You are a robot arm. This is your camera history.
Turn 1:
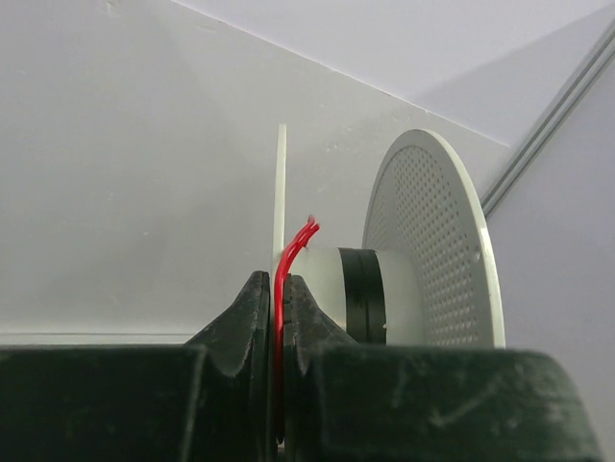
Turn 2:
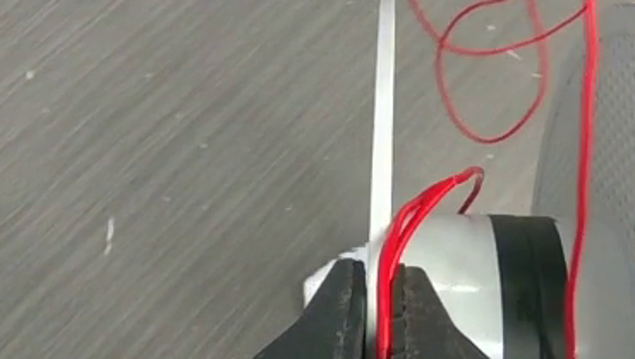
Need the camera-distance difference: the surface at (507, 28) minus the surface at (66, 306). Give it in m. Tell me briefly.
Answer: Close to 0.087 metres.
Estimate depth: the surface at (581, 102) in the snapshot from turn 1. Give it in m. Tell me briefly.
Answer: It's about 0.862 metres away.
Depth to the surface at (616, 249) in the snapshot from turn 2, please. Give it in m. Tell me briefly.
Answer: It's 0.176 metres away.
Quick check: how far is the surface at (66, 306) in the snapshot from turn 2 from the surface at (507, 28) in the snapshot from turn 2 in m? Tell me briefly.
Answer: approx 0.365 metres
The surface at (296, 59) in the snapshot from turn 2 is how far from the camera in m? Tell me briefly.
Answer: About 0.532 metres.
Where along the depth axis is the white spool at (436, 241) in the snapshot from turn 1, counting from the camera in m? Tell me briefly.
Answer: 0.164 metres, roughly.
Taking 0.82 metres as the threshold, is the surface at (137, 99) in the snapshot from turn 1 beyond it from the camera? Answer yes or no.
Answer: no
